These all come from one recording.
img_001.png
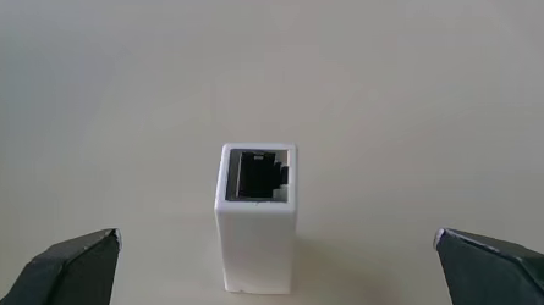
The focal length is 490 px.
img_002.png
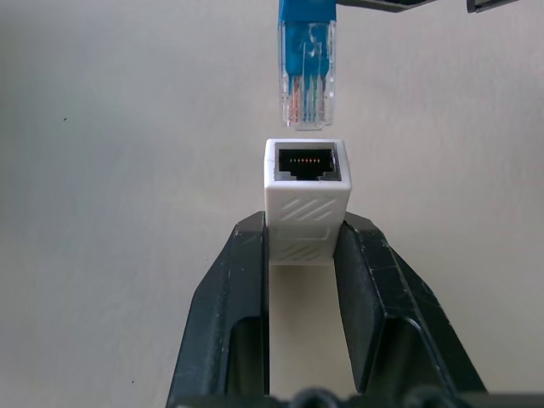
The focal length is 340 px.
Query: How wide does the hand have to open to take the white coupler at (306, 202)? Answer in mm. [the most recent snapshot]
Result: 20 millimetres
